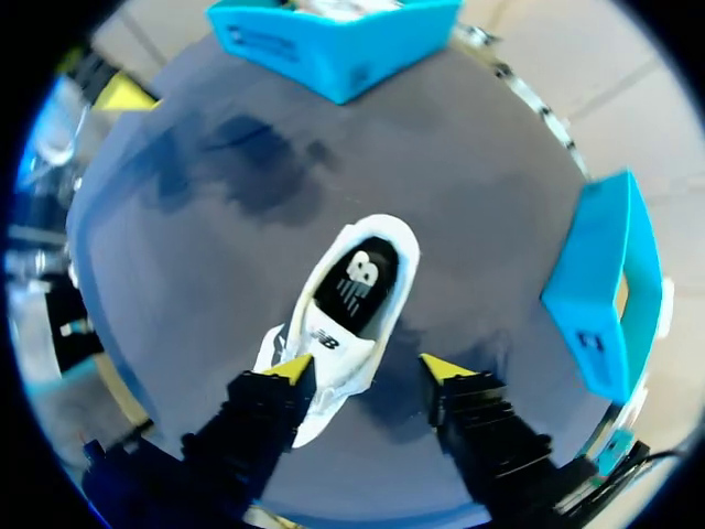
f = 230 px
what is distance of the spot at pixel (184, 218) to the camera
Maybe 0.244 m.
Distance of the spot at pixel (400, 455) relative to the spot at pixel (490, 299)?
~0.266 m
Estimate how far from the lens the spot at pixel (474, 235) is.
I'd estimate 0.279 m.
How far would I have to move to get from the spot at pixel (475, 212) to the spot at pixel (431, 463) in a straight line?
The distance is about 0.392 m.
